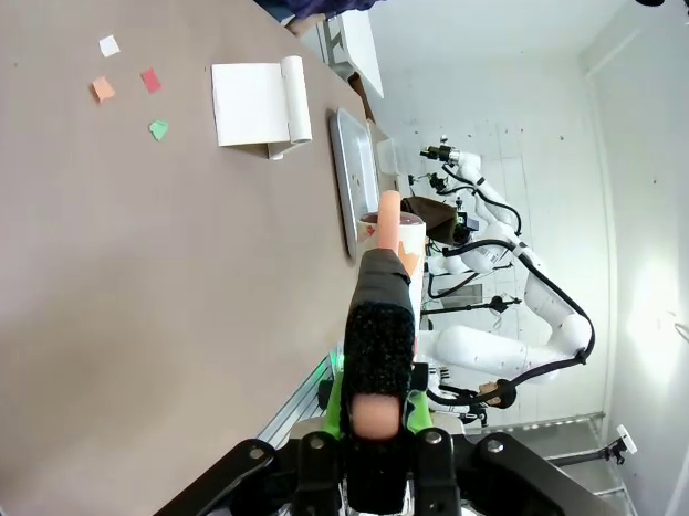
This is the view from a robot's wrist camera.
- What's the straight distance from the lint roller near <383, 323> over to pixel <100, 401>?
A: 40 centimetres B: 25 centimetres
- B
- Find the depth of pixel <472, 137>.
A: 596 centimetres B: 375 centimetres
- B
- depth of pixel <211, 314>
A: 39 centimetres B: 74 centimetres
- A
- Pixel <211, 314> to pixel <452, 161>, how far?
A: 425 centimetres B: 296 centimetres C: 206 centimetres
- C
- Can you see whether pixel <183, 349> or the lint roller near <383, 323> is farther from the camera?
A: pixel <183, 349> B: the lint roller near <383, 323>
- A
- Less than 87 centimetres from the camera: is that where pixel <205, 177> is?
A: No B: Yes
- B
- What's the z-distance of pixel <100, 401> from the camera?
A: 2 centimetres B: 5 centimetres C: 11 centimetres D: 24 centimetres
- D
